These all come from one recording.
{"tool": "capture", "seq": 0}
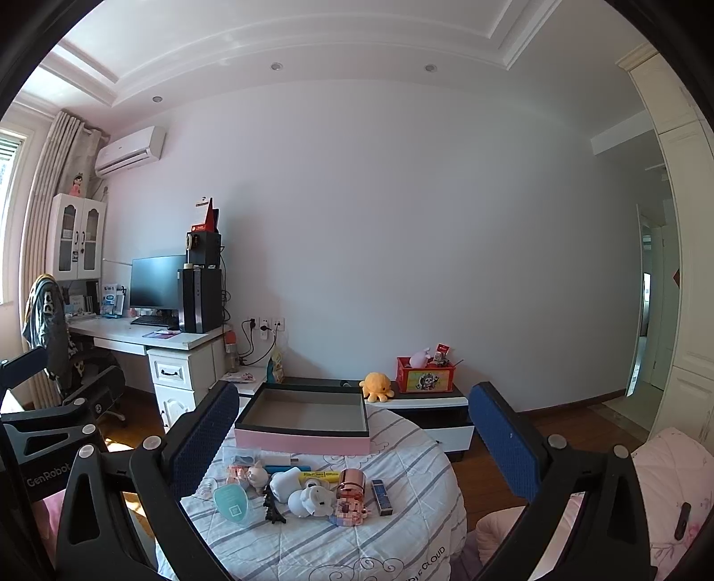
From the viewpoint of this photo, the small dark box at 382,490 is 0.38 metres away.
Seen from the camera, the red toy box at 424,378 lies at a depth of 1.53 metres.
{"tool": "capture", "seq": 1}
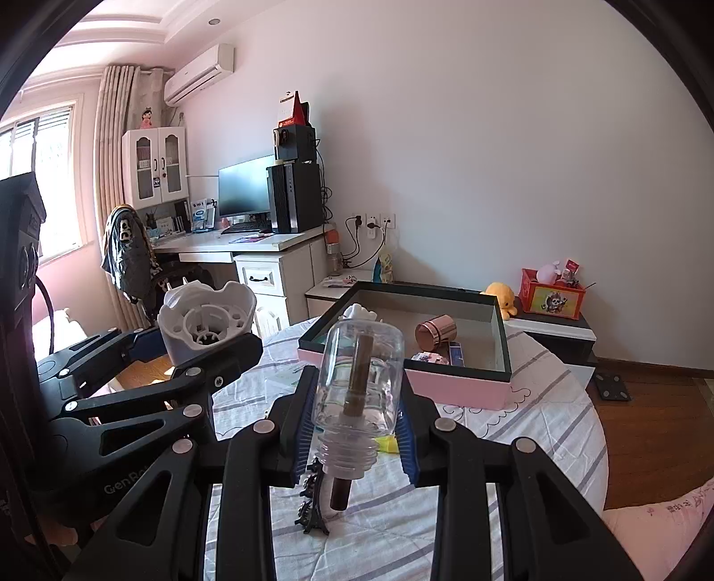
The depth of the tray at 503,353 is 0.33 metres.
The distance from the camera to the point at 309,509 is 0.19 metres.
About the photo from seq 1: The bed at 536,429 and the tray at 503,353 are 0.12 metres apart.
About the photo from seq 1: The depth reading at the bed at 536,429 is 0.25 metres.
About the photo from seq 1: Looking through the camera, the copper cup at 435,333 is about 0.40 metres away.
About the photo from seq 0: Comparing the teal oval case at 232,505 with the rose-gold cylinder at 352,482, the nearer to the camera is the teal oval case.
